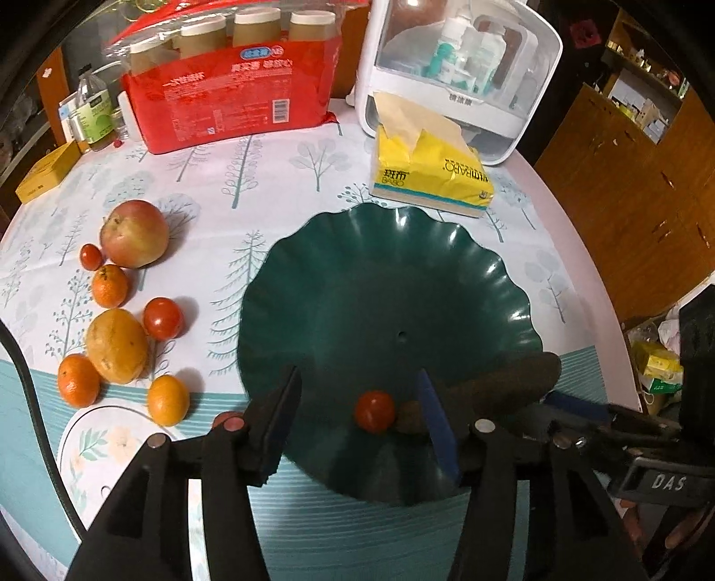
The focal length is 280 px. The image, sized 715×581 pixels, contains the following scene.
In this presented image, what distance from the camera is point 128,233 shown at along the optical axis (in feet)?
0.533

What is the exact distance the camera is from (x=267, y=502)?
5.63 inches

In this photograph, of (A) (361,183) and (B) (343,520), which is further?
(A) (361,183)

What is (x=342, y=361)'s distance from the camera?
0.632ft

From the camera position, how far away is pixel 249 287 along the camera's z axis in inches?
7.22

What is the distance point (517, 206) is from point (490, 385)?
302 millimetres

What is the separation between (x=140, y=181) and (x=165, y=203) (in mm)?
89

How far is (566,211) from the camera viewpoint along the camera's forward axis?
4.426ft

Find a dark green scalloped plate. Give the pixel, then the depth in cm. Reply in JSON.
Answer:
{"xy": [389, 286], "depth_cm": 22.7}

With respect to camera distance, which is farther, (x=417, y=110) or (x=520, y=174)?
(x=520, y=174)

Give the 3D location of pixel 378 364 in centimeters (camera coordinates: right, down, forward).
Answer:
(1.7, 4.4, 19.5)

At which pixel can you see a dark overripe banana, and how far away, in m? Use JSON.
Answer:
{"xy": [505, 385], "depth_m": 0.156}

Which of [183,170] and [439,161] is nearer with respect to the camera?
[439,161]

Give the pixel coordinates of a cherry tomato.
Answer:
[90,256]

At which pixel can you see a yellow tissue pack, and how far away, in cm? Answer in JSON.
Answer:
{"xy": [429, 174], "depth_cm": 25.2}

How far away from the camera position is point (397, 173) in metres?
0.253

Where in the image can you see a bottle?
(92, 116)

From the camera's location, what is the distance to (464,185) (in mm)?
257

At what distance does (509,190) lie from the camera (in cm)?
34.5

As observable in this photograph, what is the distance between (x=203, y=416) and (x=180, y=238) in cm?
17.1

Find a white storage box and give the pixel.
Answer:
[460,76]

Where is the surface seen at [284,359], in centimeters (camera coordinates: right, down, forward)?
(-4.8, 3.9, 18.0)
